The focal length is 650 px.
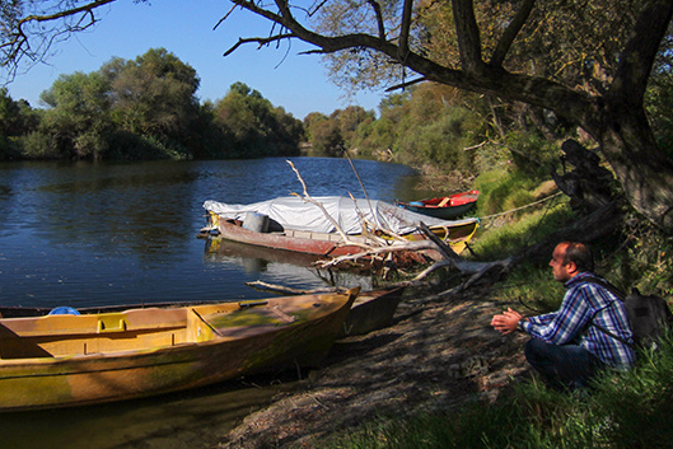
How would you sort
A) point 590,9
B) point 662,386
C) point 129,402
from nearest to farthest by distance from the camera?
point 662,386, point 129,402, point 590,9

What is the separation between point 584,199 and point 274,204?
11.9 m

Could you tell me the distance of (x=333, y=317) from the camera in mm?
8784

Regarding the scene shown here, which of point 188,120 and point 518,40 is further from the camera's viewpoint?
point 188,120

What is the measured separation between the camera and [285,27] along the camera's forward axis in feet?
19.9

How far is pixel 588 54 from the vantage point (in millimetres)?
12510

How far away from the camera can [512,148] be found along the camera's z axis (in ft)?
68.3

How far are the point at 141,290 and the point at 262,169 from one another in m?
42.0

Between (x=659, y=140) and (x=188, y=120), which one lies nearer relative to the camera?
(x=659, y=140)

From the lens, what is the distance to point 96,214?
24.0 m

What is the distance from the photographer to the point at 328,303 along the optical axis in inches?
355

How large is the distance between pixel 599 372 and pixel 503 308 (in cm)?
401

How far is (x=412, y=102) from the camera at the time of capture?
47301 millimetres

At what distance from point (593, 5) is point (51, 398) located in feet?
33.5

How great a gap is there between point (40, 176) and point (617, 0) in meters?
36.2

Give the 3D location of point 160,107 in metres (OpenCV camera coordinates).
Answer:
(-19.09, -12.64, 67.36)

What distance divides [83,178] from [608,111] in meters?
36.2

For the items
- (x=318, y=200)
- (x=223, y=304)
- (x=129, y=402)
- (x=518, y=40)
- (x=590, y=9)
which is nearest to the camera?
(x=129, y=402)

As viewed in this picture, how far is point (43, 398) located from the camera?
23.3ft

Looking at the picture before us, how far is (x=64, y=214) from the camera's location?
23530mm

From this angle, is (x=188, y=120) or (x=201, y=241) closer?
(x=201, y=241)

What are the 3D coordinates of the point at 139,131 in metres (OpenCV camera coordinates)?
(-20.45, -9.56, 64.16)

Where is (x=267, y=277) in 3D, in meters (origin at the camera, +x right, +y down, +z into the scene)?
(-1.74, 1.26, 15.78)
